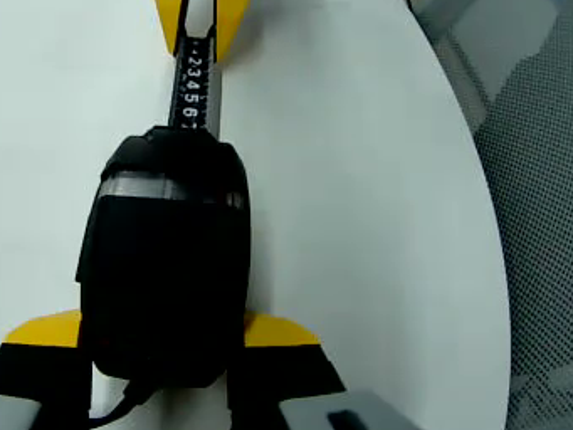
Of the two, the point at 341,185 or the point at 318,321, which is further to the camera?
the point at 341,185

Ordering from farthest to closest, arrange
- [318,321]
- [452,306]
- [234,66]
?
[234,66] → [452,306] → [318,321]

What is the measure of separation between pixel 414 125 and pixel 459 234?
0.274ft

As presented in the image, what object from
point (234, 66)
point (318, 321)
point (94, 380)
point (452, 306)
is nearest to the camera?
point (94, 380)

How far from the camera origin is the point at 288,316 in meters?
0.166

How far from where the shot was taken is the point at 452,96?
0.273 m

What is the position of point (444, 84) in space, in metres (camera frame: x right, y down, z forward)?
(0.146, -0.102, 0.276)

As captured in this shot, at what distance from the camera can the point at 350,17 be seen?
0.287 meters

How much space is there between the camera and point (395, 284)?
18.7cm

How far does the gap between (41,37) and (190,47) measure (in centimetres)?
12.5

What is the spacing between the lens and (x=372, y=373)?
164 millimetres

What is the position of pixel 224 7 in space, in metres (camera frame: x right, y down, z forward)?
(-0.032, -0.127, 0.190)

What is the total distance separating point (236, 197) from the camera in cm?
9.6

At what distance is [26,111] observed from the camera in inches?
6.65

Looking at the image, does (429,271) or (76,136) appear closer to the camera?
(76,136)

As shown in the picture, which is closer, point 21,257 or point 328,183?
point 21,257

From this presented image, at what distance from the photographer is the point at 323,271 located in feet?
0.589

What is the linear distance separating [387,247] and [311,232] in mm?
46

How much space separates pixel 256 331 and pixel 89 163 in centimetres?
13.2

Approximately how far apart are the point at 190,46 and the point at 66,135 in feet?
0.328

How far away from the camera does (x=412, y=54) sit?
28.5 cm

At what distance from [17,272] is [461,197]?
0.268 m

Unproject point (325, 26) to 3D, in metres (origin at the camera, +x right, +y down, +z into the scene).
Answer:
(0.041, -0.155, 0.271)
